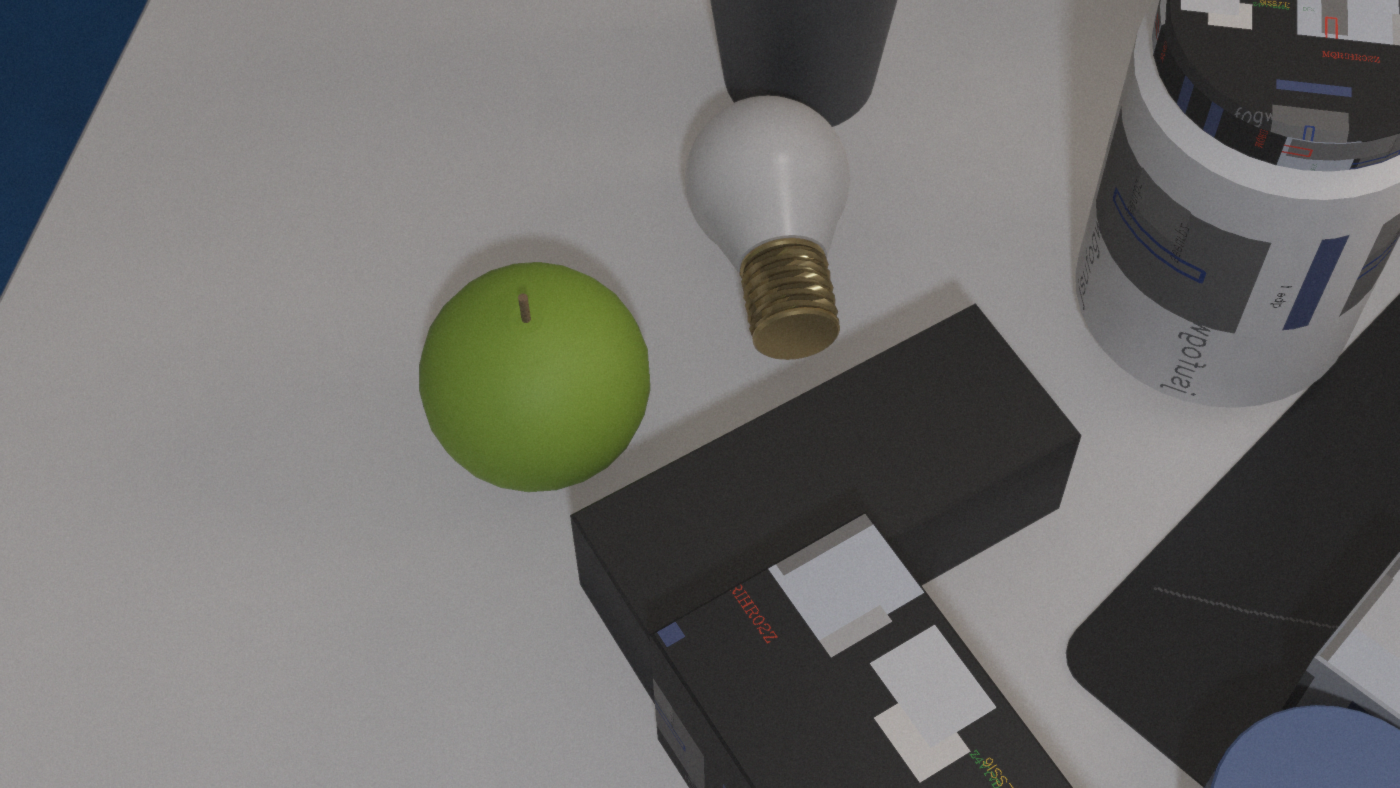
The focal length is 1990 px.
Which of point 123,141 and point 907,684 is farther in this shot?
point 123,141

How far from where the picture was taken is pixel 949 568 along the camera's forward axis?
0.548 m

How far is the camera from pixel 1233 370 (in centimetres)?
55.0

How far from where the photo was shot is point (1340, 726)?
48.5 cm

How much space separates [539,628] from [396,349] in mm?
101

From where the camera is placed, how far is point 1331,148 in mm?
471

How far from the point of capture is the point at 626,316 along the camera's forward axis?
0.540 meters

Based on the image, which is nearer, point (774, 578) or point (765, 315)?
point (774, 578)

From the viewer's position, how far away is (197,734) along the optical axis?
0.527 m

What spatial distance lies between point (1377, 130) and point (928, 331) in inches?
5.06

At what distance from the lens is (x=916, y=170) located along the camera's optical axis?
621 mm

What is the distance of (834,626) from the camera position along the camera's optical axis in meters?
0.466

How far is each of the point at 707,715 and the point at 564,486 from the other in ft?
0.351

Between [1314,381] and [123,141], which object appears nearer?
[1314,381]

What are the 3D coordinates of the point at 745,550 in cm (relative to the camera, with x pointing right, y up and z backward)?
(1.2, -4.0, -50.6)

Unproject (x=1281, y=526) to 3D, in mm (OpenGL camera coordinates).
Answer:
(162, -37, -554)

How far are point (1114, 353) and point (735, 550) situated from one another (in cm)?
13.9
